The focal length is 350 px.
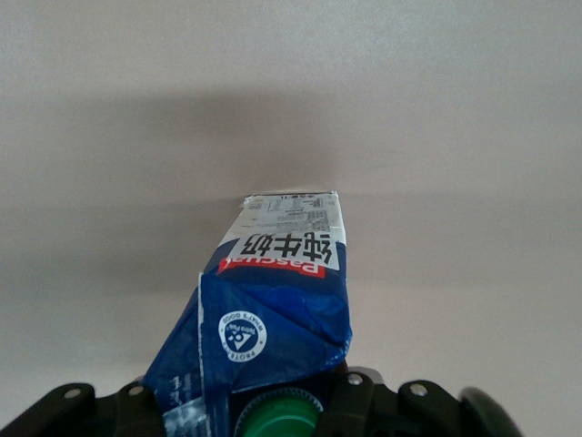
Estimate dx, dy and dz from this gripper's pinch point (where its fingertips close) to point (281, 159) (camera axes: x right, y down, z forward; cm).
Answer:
(0.2, -10.6, 10.6)

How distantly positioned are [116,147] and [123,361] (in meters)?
0.216

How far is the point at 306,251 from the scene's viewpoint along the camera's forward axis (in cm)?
15.1

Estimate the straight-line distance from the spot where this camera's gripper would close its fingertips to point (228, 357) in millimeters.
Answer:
64

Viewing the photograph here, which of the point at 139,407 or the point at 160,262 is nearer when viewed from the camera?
the point at 139,407

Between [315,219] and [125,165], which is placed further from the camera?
[125,165]

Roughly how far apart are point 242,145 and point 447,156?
0.518ft

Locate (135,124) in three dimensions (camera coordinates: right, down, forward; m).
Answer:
(-0.116, -0.070, 0.258)

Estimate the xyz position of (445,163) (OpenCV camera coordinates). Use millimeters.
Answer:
(118, -44, 272)

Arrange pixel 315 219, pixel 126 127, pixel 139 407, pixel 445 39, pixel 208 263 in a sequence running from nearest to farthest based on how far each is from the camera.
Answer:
pixel 139 407 < pixel 208 263 < pixel 315 219 < pixel 445 39 < pixel 126 127

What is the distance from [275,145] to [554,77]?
20.5cm

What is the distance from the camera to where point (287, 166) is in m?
0.272

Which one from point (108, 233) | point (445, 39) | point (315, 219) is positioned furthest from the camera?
point (108, 233)

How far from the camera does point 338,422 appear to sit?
87 millimetres

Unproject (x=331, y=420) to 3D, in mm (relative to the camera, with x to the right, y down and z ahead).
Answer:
(10, 51, 88)

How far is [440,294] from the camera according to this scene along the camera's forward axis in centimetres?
32.0

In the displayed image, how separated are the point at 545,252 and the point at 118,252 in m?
0.370

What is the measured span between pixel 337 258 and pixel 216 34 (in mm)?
180

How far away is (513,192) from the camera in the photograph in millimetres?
282

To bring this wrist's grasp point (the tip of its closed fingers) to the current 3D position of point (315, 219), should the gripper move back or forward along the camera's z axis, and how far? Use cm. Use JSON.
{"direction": "forward", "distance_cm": 3.7}

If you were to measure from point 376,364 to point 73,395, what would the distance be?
304mm

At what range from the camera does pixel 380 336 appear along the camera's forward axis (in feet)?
1.111

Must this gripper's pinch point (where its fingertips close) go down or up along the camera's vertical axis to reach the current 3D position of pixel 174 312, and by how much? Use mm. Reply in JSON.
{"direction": "down", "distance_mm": 26}

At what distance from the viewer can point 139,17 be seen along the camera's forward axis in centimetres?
23.1

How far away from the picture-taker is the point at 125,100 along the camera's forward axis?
0.824 feet

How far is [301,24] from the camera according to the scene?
0.234 meters
